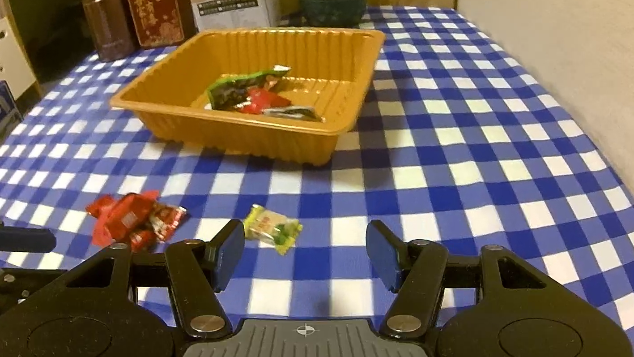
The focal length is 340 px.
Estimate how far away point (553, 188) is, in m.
0.250
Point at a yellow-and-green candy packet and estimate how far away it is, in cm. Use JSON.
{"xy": [272, 227], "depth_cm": 24.6}
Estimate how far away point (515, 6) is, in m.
0.425
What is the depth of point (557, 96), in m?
0.358
